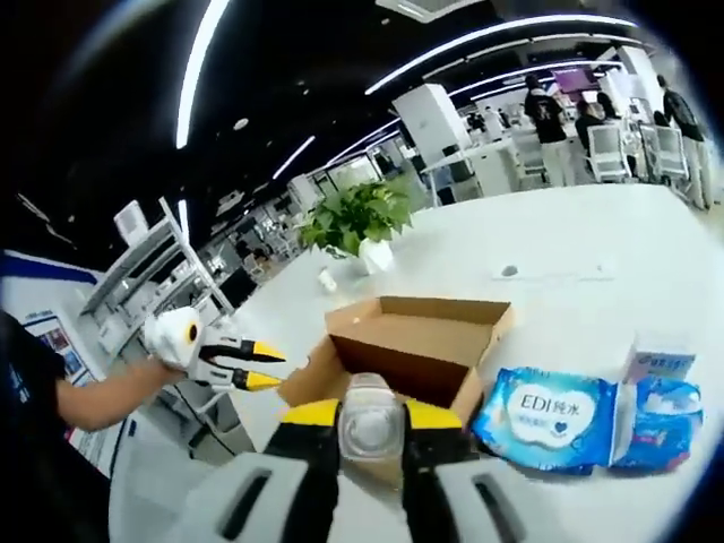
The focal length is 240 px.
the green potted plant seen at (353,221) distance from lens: 69.3 centimeters
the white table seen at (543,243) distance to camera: 47.5 centimeters
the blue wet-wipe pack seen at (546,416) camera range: 18.1 centimeters
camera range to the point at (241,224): 572.0 centimeters
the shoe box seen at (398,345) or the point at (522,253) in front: the shoe box seen at (398,345)
